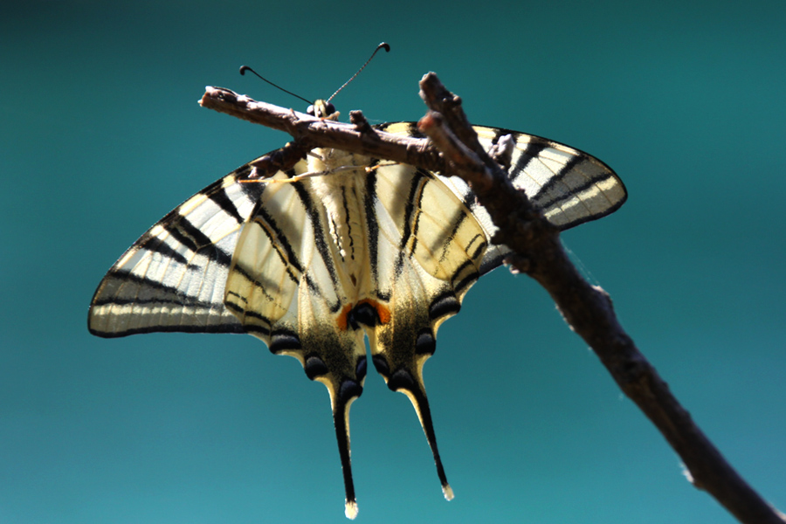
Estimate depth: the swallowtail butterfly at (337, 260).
around 9.0 cm
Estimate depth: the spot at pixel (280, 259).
around 9.1 cm
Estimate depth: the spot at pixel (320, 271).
around 9.2 cm
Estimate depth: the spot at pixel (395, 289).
around 9.1 cm
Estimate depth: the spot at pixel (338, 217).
around 8.7 cm
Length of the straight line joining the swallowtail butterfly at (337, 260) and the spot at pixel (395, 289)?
around 0.8 cm
